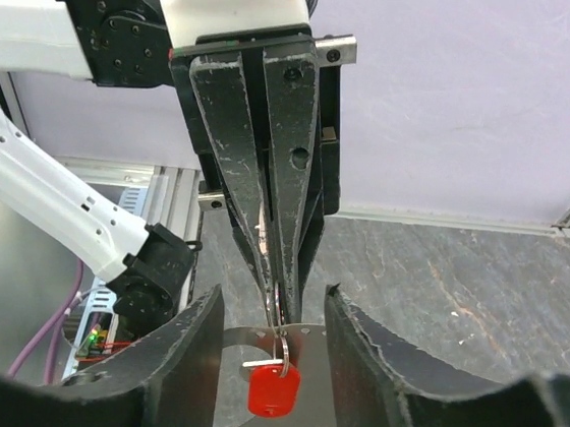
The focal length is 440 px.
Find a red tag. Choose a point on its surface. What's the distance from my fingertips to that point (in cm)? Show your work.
Where the fingertips would meet: pixel (274, 295), depth ≈ 15.0 cm
Red tag: pixel (273, 390), depth ≈ 19.1 cm
Forward = object depth − fingertip depth = 19.1 − 15.0 = 4.1 cm
Right of the fingertips ≈ -0.1 cm
Down from the fingertips ≈ 4.6 cm
Distance = √(forward² + right² + down²) = √(4.1² + (-0.1)² + 4.6²) = 6.2 cm
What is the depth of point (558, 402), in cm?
3.3
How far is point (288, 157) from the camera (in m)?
0.19
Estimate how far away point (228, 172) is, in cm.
18.8
